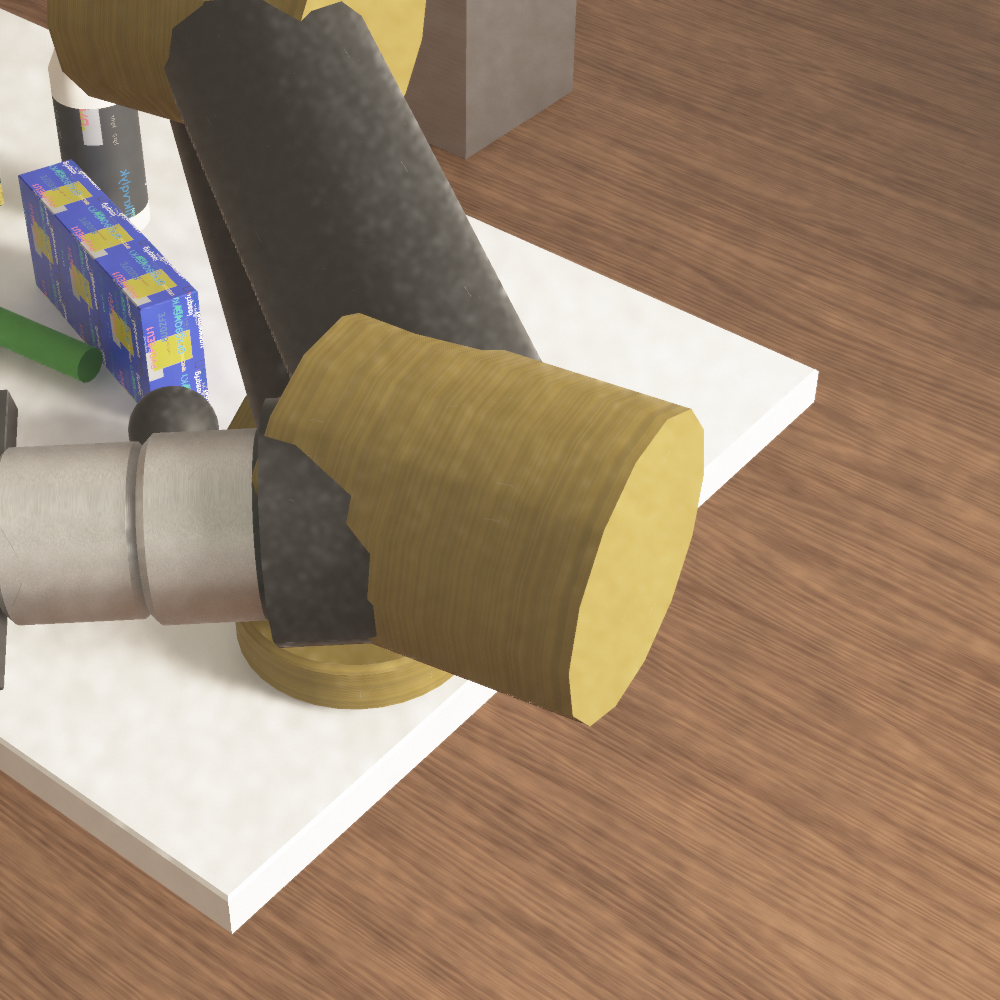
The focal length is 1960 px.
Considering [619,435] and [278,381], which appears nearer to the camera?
[619,435]

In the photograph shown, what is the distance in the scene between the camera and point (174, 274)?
4.125 feet

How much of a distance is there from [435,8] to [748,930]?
1.521 metres

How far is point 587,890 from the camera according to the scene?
194.9 centimetres

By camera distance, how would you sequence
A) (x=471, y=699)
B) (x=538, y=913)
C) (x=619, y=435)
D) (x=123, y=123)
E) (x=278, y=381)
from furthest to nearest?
(x=538, y=913), (x=123, y=123), (x=471, y=699), (x=278, y=381), (x=619, y=435)

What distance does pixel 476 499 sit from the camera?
606 mm

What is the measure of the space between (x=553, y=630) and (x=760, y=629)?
1660mm

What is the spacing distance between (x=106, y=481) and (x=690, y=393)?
0.735m

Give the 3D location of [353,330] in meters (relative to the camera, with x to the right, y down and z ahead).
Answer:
(-0.048, -0.056, 0.650)

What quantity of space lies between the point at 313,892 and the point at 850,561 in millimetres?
776

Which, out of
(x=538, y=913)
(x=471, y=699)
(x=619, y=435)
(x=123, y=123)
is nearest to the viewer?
(x=619, y=435)

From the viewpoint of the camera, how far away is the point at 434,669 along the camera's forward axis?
1.095m

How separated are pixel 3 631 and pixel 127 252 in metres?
0.664

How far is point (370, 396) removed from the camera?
62.7 cm

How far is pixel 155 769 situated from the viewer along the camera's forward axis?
1062 millimetres

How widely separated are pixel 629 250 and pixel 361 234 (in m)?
2.162

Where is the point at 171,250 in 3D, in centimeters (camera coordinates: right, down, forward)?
(-24.1, -18.3, 144.2)

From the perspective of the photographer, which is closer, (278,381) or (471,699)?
(278,381)

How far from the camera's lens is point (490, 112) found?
2.992 meters

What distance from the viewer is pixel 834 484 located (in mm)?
2429

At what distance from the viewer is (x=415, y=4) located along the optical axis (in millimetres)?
836

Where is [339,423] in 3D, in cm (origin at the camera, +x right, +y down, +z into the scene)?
(-5.1, -2.4, 62.5)
